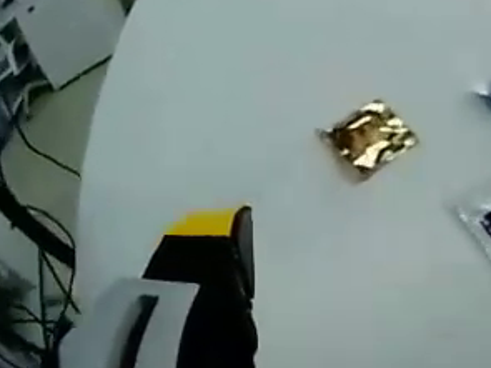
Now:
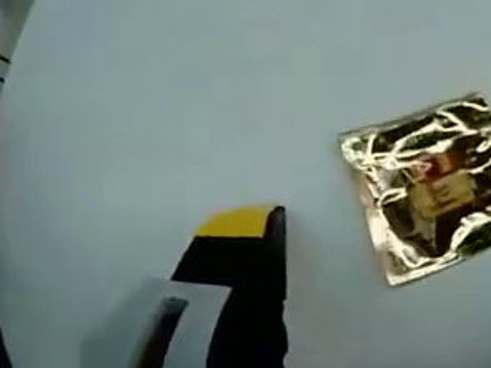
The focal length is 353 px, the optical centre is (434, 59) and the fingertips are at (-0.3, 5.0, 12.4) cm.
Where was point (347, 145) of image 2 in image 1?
[319, 134]
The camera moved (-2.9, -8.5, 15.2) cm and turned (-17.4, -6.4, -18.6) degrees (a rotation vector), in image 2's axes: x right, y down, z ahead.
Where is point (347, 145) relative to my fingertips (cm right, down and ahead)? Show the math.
Match in image 1: (319, 134)
Lens distortion: small
Corrected for the turn = (319, 134) rotated by (17.4, 6.4, 18.6) degrees = (361, -6)
Parallax in y = -6 - 145 = -151 px
Pixels from centre = -6 - 59 = -65 px
Depth = (focal length · move down - pixels from centre · move ahead) / parallax = (353 · (-8.5) - (-65) · 15.2) / (-151) = (-3000.5 - (-988)) / (-151) = -2012.5 / (-151) = 13.3 cm
Right of the camera ≈ -3.4 cm
Down from the camera ≈ 3.4 cm
From the fingertips = (right, down, depth) - fingertips = (-3.4, 3.4, 13.3) - (-0.3, 5.0, 12.4) = (-3.1, -1.6, 0.9) cm
Between the fingers? maybe
